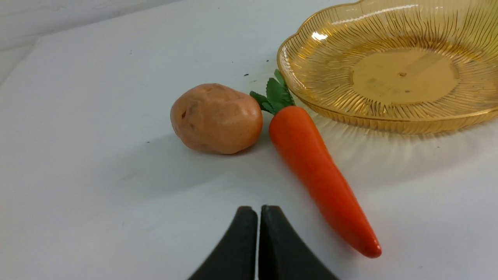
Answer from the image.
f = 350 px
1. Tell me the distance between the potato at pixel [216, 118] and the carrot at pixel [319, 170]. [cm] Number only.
9.8
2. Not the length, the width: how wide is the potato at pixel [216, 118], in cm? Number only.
8.5
